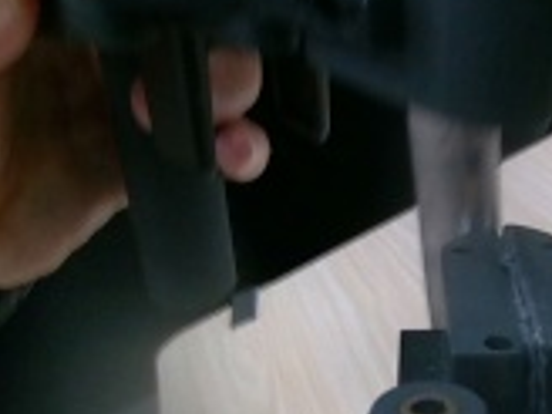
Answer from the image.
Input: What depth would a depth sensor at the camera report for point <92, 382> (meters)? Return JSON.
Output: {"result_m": 1.67}
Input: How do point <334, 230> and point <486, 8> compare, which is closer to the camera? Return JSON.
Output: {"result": "point <486, 8>"}
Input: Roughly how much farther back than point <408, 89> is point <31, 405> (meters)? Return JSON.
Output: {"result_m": 1.58}
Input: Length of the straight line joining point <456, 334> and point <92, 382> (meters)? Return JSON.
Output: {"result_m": 1.67}
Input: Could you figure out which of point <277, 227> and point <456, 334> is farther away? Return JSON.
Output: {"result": "point <277, 227>"}
